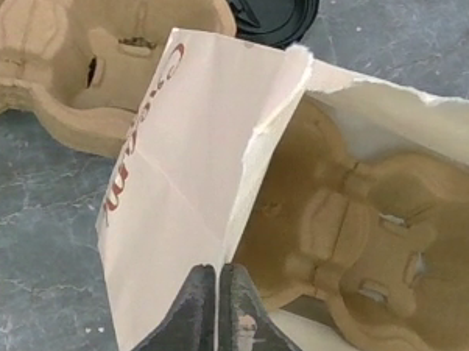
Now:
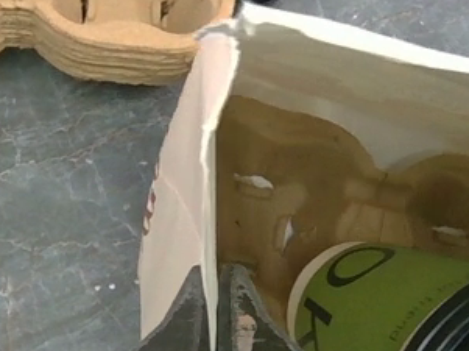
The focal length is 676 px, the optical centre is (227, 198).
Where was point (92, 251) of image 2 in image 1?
[86, 295]
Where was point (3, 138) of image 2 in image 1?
[14, 181]
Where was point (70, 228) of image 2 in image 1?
[68, 272]
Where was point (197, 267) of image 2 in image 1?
on the gripper
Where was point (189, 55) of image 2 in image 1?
hidden
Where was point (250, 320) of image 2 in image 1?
on the gripper
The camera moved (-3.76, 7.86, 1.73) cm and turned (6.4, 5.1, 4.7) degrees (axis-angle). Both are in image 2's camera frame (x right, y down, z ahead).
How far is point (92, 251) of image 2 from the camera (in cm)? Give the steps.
In image 1: (86, 295)
Lens distortion: small
Without the rotation = (86, 295) rotated by (-6.4, -5.1, -4.7) degrees = (30, 391)
Parallax in y = 391 - 251 = 140 px
Pixels from centre = 391 - 198 = 193 px
Depth = (focal length * move down - pixels from centre * move ahead) / parallax = (676 * 7.86 - 193 * 1.73) / 140 = (5313.36 - 333.89) / 140 = 4979.47 / 140 = 35.6 cm
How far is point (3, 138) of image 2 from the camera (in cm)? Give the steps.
In image 1: (14, 181)
Lens distortion: small
Without the rotation = (14, 181) rotated by (-6.4, -5.1, -4.7) degrees = (-53, 278)
Parallax in y = 278 - 138 = 140 px
Pixels from centre = 278 - 198 = 80 px
Depth = (focal length * move down - pixels from centre * move ahead) / parallax = (676 * 7.86 - 80 * 1.73) / 140 = (5313.36 - 138.4) / 140 = 5174.96 / 140 = 37.0 cm
